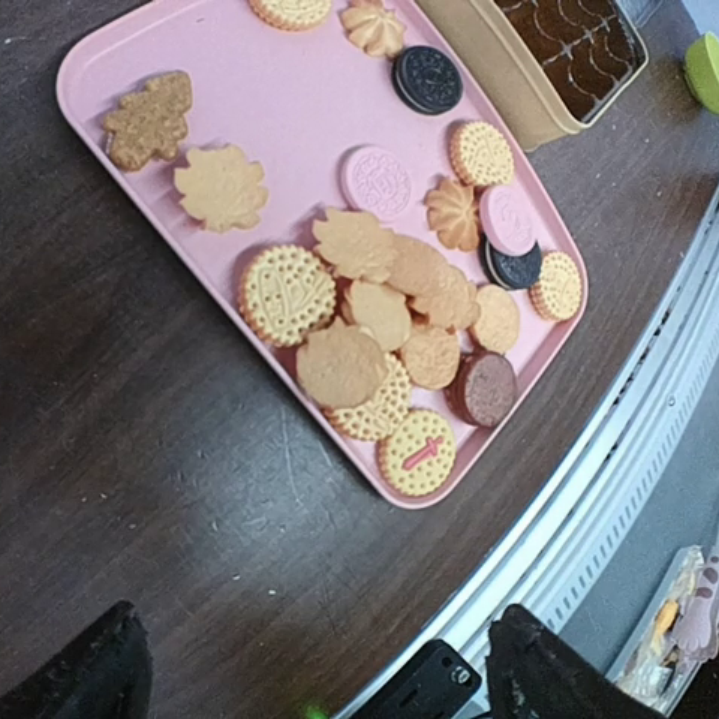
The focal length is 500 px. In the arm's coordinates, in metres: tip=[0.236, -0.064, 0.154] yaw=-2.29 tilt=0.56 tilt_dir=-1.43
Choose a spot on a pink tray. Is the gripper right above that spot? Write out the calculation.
Pink tray: pixel (303, 98)
Spot straight below the gripper: (199, 481)
Offset right in the picture ≈ 0.049 m
Offset up in the picture ≈ 0.198 m
Picture right, in the arm's axes = (cos(yaw), sin(yaw)) = (cos(-2.29), sin(-2.29)) = (-0.659, -0.752)
Picture up, in the arm's axes = (-sin(yaw), cos(yaw)) = (0.752, -0.659)
Move = offset right × picture right + offset up × picture up = 0.049 × (-0.659, -0.752) + 0.198 × (0.752, -0.659) = (0.117, -0.167) m
New position = tip + move = (0.236, -0.064) + (0.117, -0.167) = (0.353, -0.231) m
Distance to move = √(0.117² + (-0.167)²) = 0.204 m
Lined up (within 0.02 m)? 0.204 ≥ 0.02, so no
